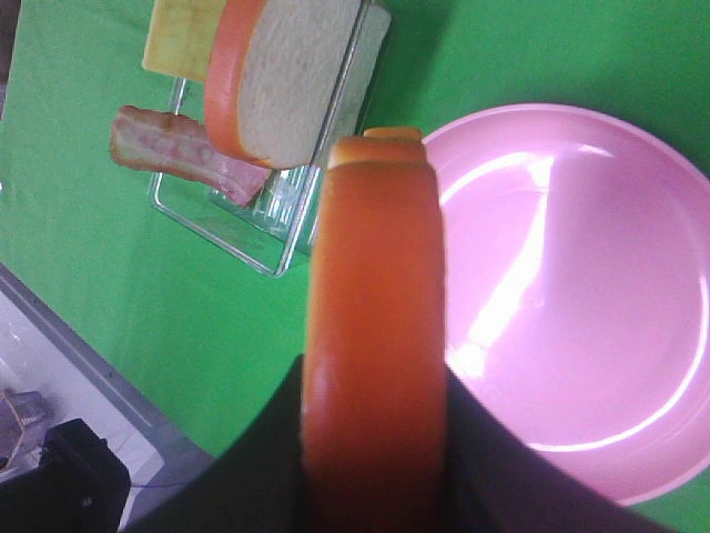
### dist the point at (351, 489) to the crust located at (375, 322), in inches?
0.9 in

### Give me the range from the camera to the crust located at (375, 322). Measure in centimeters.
7.8 cm

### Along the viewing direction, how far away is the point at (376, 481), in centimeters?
7.6 cm

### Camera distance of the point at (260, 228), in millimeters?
419 mm

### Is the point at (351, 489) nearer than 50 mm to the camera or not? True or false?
False

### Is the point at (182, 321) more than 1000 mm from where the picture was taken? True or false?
False

